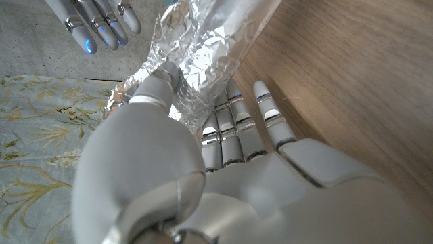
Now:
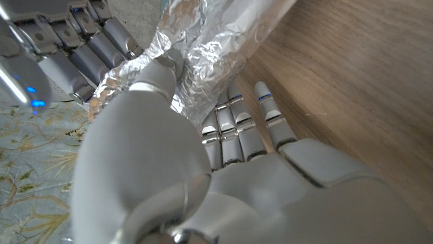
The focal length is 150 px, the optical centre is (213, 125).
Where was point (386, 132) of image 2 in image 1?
[345, 113]
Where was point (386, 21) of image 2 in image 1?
[351, 18]
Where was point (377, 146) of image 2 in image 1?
[337, 125]
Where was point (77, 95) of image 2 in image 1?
moved
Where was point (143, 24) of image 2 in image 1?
[145, 12]
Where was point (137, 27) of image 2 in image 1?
[139, 14]
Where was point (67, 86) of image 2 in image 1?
moved
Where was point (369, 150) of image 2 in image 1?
[331, 129]
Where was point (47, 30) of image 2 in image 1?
out of view
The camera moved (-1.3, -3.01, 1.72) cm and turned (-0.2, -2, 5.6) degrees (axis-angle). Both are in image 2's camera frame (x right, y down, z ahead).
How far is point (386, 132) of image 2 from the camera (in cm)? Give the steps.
In image 1: (345, 113)
Lens distortion: small
Without the rotation = (345, 113) rotated by (0.2, 2, -5.6) degrees = (353, 99)
Shift in x = 353 - 386 = -33 px
Pixels from centre = 353 - 213 = 140 px
Depth = (focal length * move right - pixels from centre * move ahead) / shift = (150 * (-1.3) - 140 * 1.72) / (-33) = (-195 - 240.8) / (-33) = -435.8 / (-33) = 13.2 cm
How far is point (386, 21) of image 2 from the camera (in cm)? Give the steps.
In image 1: (351, 18)
Lens distortion: small, but non-square pixels can throw off triangulation
Depth by eye ~ 12.4 cm
